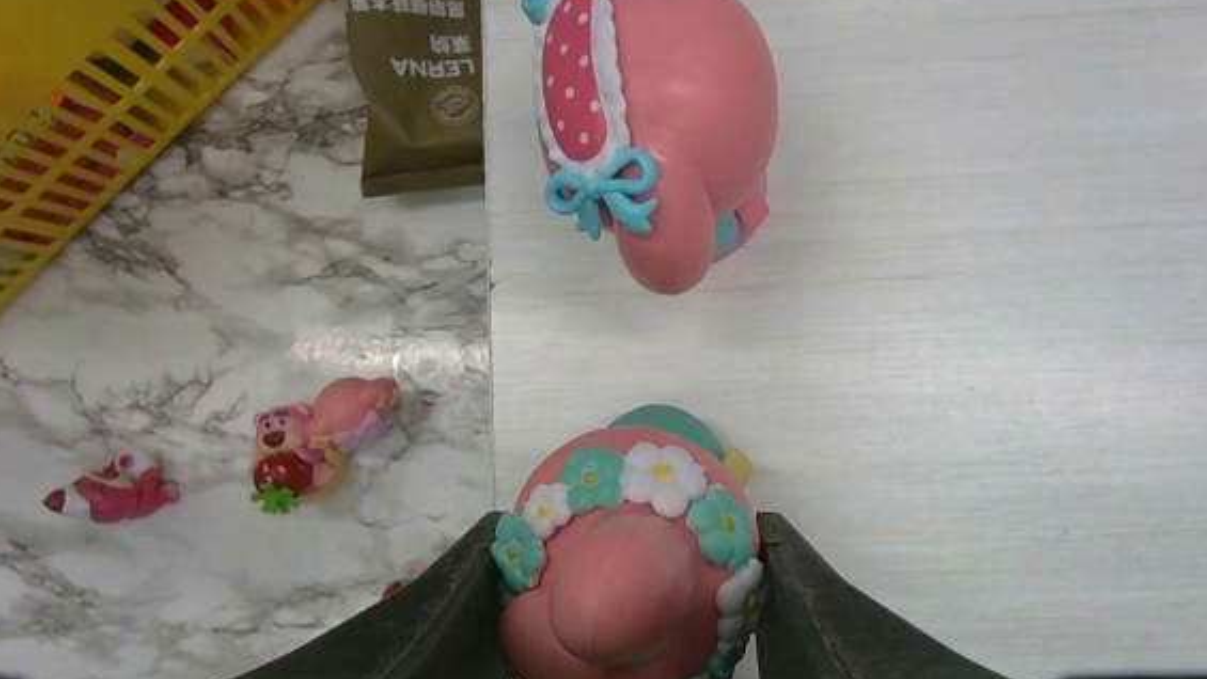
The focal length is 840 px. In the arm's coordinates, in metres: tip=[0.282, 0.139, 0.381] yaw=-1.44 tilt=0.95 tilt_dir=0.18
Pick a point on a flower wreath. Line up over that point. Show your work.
Flower wreath: pixel (659, 477)
Spot straight below the gripper: (638, 529)
Gap right in the picture: about 0.005 m
Gap up in the picture: about 0.008 m
Picture right, in the arm's axes = (cos(yaw), sin(yaw)) = (cos(-1.44), sin(-1.44)) = (0.130, -0.991)
Picture up, in the arm's axes = (-sin(yaw), cos(yaw)) = (0.991, 0.130)
Move = gap right * picture right + gap up * picture up = 0.005 * (0.130, -0.991) + 0.008 * (0.991, 0.130) = (0.009, -0.004) m
Target = tip + move = (0.282, 0.139) + (0.009, -0.004) = (0.291, 0.135) m
Length of the move = sqrt(0.009^2 + (-0.004)^2) = 0.010 m
Lined up before moving (within 0.02 m)? 0.010 < 0.02, so yes
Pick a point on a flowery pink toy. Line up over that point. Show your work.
Flowery pink toy: pixel (659, 105)
Spot straight below the gripper: (638, 529)
Gap right in the picture: about 0.007 m
Gap up in the picture: about 0.062 m
Picture right, in the arm's axes = (cos(yaw), sin(yaw)) = (cos(-1.44), sin(-1.44)) = (0.130, -0.991)
Picture up, in the arm's axes = (-sin(yaw), cos(yaw)) = (0.991, 0.130)
Move = gap right * picture right + gap up * picture up = 0.007 * (0.130, -0.991) + 0.062 * (0.991, 0.130) = (0.062, 0.001) m
Target = tip + move = (0.282, 0.139) + (0.062, 0.001) = (0.344, 0.140) m
Length of the move = sqrt(0.062^2 + 0.001^2) = 0.062 m
Lined up before moving (within 0.02 m)? 0.062 >= 0.02, so no
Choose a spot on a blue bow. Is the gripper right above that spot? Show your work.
Blue bow: pixel (573, 195)
Spot straight below the gripper: (638, 529)
Gap right in the picture: about -0.007 m
Gap up in the picture: about 0.051 m
Picture right, in the arm's axes = (cos(yaw), sin(yaw)) = (cos(-1.44), sin(-1.44)) = (0.130, -0.991)
Picture up, in the arm's axes = (-sin(yaw), cos(yaw)) = (0.991, 0.130)
Move = gap right * picture right + gap up * picture up = -0.007 * (0.130, -0.991) + 0.051 * (0.991, 0.130) = (0.050, 0.014) m
Target = tip + move = (0.282, 0.139) + (0.050, 0.014) = (0.332, 0.153) m
Length of the move = sqrt(0.050^2 + 0.014^2) = 0.052 m
Lined up (within 0.02 m)? 0.052 >= 0.02, so no
